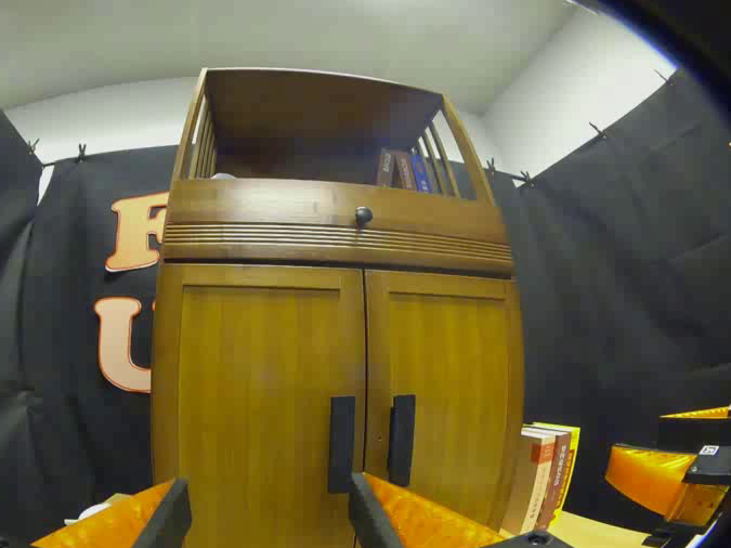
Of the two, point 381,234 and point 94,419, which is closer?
point 381,234

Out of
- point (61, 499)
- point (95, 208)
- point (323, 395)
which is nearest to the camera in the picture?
point (323, 395)

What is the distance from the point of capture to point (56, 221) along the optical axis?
0.84 m

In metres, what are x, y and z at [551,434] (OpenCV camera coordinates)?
(0.393, 0.319, 0.543)

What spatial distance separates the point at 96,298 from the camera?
84.7 cm

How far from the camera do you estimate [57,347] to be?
2.443ft

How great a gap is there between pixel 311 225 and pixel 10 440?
1.03 metres

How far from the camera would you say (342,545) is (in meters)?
0.37

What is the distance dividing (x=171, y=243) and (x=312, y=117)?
62.9 centimetres

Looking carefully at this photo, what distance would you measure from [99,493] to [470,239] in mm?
1397

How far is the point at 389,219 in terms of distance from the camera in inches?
21.47

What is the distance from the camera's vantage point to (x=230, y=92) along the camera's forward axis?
722 millimetres

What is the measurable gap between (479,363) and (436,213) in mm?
279

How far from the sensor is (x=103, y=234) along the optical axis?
2.977 feet

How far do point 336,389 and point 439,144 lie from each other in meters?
0.73

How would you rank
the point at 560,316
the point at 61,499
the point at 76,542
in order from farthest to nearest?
the point at 560,316, the point at 61,499, the point at 76,542

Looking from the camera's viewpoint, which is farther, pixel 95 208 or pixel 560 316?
pixel 560 316

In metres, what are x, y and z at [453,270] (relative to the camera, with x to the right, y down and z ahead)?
(0.144, -0.010, 0.555)

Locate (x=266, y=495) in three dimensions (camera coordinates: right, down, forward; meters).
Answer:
(-0.112, 0.332, 0.358)

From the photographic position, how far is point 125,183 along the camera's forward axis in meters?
0.99

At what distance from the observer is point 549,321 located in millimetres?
1184

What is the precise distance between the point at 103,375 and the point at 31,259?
51.4 centimetres

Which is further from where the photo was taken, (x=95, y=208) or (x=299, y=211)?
(x=95, y=208)
